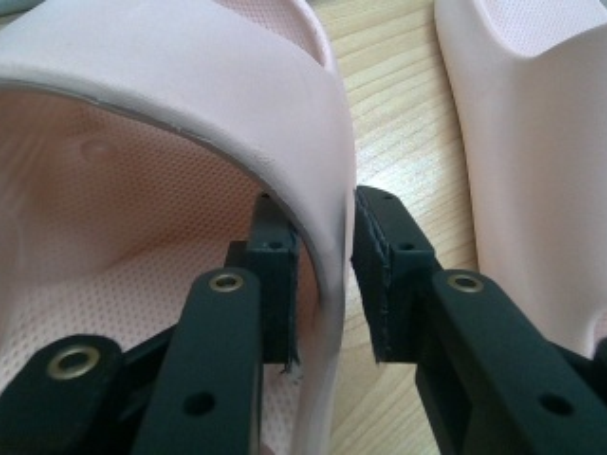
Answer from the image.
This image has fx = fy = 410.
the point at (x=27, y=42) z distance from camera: 7.6 cm
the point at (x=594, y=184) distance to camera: 12.0 cm
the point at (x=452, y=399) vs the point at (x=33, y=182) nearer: the point at (x=452, y=399)
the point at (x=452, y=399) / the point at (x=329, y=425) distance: 4.7 cm
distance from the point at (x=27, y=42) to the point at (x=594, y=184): 14.5 cm
